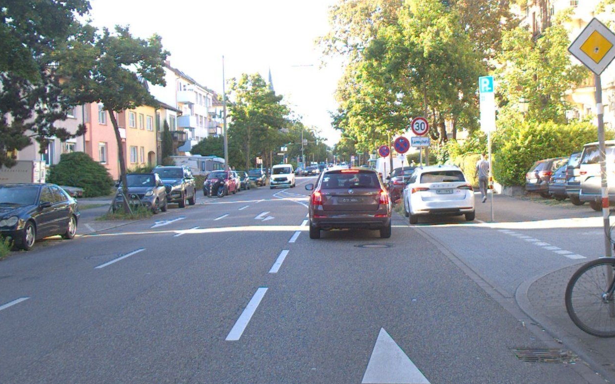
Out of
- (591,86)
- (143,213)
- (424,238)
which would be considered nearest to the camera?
(424,238)

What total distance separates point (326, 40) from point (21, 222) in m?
35.4

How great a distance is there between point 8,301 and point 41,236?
8.81 metres

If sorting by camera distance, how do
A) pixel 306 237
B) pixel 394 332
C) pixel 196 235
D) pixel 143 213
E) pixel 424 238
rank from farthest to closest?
pixel 143 213 → pixel 196 235 → pixel 306 237 → pixel 424 238 → pixel 394 332

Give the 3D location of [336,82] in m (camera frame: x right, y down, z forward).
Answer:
(1.84, -6.52, 49.41)

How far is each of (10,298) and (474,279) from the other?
6112 millimetres

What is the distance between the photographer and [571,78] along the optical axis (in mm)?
35073

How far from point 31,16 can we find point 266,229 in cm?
744

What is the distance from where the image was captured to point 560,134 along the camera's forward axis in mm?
31532

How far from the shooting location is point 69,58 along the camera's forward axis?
86.0ft

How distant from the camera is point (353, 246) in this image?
48.7 feet

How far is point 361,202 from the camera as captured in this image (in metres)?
15.7

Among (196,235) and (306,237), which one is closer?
(306,237)

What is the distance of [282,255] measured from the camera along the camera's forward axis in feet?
44.9

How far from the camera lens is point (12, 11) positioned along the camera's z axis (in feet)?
50.2

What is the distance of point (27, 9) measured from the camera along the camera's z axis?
17636 mm

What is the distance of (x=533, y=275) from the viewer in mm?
10714

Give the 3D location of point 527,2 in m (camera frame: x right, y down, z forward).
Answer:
(16.14, -13.23, 57.03)

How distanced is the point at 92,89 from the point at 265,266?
16.5 meters

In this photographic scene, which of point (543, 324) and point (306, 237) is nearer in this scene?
point (543, 324)

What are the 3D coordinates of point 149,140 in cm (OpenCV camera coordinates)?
(-1534, -484, 7883)

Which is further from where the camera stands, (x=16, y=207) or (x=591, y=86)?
(x=591, y=86)

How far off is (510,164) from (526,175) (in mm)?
777
